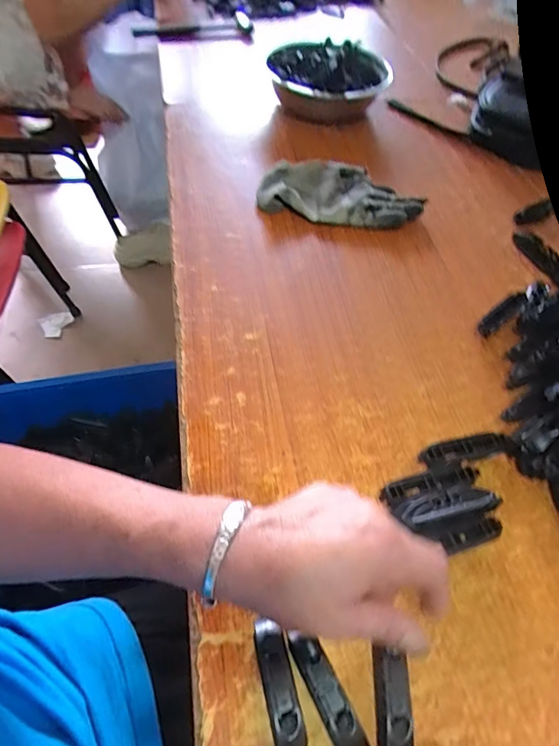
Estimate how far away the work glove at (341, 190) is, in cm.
58.9
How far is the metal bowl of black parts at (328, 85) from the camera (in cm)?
74.9
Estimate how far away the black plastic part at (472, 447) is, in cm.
38.4
